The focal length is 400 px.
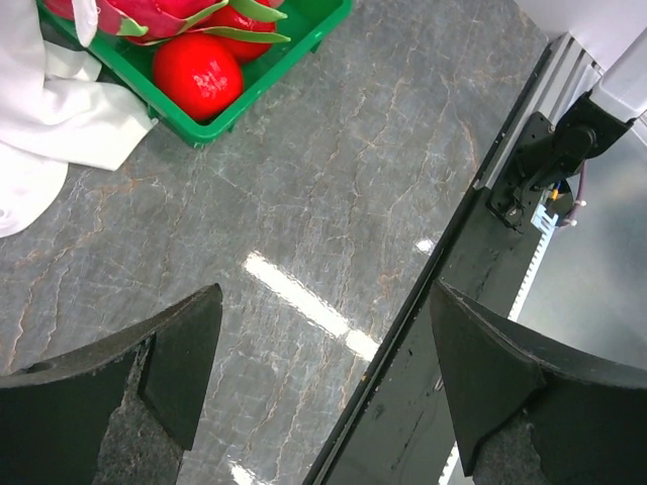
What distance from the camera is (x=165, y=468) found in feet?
0.32

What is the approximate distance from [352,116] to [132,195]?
26.0 centimetres

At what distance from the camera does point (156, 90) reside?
329mm

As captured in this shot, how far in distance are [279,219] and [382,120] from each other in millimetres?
190

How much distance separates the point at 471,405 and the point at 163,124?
1.248 ft

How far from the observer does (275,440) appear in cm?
37.0

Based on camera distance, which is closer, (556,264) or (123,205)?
(123,205)

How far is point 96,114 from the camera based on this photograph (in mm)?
345

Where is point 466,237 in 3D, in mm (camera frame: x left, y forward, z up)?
(-175, 504, 8)

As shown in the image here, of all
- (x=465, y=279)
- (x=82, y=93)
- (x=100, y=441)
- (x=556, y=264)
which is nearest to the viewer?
(x=100, y=441)

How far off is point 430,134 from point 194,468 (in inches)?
17.87

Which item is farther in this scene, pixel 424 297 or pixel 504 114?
pixel 504 114

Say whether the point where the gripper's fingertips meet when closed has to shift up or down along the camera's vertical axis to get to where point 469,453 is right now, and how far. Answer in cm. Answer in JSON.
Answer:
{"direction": "down", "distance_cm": 3.9}

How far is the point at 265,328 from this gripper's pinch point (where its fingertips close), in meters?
0.25

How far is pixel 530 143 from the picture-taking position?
1.830 ft

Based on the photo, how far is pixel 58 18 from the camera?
0.31 m

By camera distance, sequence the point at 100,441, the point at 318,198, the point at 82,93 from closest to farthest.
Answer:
the point at 100,441 < the point at 82,93 < the point at 318,198

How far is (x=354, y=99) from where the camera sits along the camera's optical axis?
48.1 cm

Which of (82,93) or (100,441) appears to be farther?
(82,93)

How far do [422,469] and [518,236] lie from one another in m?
0.32

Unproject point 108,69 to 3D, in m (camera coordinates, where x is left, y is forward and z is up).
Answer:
(0.206, 0.367, 0.163)

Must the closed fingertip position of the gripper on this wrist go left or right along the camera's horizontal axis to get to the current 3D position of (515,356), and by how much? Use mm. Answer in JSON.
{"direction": "right", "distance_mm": 40}

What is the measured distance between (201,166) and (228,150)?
34mm

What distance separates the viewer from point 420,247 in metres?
0.47

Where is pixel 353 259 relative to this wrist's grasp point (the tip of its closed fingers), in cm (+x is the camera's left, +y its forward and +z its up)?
(-2.8, 28.9, 0.2)

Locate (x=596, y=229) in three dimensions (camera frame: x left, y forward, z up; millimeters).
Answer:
(-412, 605, 22)

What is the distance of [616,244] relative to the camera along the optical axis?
0.62 meters
